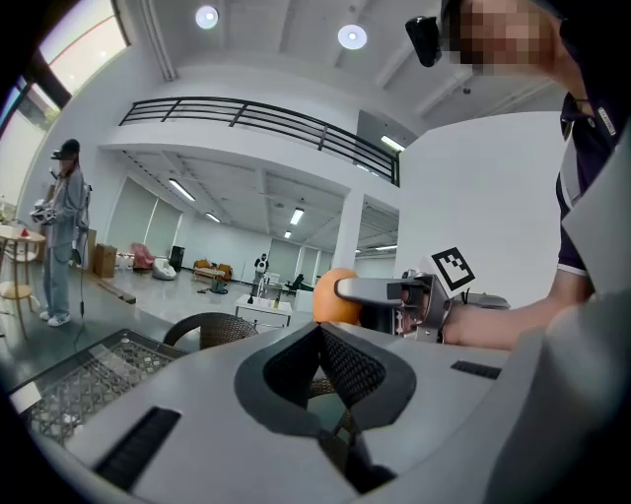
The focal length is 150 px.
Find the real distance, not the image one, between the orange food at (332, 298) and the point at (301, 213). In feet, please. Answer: They're about 9.9ft apart.
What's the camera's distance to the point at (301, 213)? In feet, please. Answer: Roughly 10.0ft.
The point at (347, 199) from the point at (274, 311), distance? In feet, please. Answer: I get 5.7ft.
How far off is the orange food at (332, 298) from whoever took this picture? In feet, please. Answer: 0.6ft from the camera.
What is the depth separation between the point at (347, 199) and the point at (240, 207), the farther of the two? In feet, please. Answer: The point at (240, 207) is 7.0ft farther back.
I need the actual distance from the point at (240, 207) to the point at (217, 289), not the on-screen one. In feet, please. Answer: 8.3ft or so.
